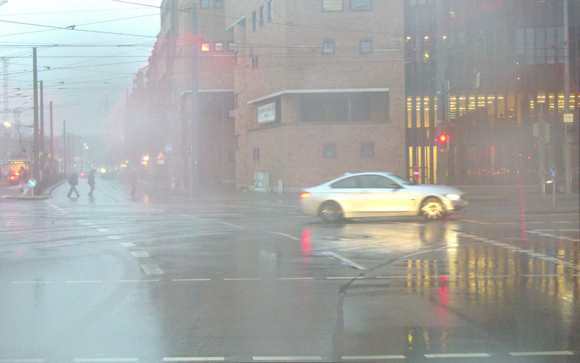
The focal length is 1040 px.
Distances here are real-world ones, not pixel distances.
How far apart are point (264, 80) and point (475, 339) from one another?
66890 mm

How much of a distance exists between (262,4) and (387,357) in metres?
69.1

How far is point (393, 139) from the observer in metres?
66.4

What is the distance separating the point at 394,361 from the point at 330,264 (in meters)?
20.2

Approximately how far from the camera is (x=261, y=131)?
76.5 metres

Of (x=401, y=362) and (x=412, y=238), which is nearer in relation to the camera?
(x=401, y=362)

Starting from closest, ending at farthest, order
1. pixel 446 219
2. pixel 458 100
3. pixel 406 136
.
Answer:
pixel 446 219, pixel 458 100, pixel 406 136

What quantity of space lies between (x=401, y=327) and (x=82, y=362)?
3.24m

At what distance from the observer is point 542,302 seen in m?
41.9

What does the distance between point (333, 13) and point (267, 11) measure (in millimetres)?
8908

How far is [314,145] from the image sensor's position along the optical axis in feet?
219

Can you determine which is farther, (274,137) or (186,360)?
(274,137)

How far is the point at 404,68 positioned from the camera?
66263 mm

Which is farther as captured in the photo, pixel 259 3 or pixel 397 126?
pixel 259 3

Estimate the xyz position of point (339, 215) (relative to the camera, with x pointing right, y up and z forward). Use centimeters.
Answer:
(141, -102, 2840)

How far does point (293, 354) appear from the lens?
8.27 m

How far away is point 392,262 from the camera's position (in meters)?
27.8

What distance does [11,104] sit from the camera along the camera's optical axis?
56.7 metres

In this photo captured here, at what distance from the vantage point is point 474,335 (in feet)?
30.5

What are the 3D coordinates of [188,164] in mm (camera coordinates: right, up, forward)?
(-7656, 1024, 79159)

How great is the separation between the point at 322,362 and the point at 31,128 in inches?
2013

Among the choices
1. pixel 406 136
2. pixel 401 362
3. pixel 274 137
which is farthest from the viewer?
pixel 274 137

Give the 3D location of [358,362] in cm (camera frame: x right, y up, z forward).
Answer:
(55, -143, 809)
